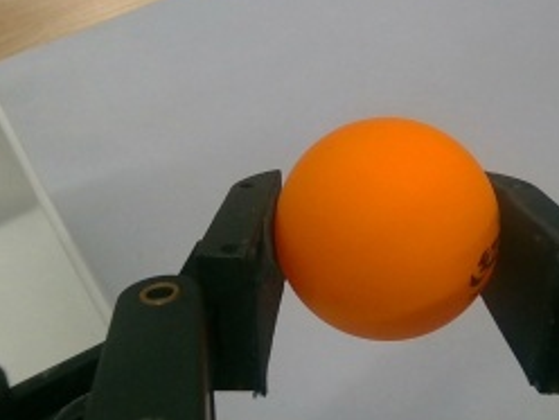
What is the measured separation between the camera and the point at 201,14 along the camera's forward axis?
33.5 centimetres

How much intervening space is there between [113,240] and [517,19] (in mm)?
317

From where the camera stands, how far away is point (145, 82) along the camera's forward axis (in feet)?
1.007

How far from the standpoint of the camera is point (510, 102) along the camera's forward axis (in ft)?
1.015

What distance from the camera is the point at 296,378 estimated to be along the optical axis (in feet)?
0.747

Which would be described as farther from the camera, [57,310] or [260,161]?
[260,161]

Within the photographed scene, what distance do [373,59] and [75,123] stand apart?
7.40 inches

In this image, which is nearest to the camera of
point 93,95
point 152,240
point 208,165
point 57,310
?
point 57,310

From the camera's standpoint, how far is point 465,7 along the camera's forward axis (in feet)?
1.144

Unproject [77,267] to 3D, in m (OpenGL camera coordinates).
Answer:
(-0.057, -0.016, -0.145)

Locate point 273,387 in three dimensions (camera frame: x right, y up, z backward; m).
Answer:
(-0.002, -0.081, -0.226)

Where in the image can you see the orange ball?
(386, 226)

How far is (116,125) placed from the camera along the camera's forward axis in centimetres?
29.2

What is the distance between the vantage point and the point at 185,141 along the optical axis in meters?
0.287

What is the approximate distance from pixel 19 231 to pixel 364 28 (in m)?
0.245

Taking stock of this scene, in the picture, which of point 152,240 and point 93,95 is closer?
point 152,240

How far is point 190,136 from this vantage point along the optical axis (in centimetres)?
28.9

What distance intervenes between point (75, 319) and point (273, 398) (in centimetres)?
9.9
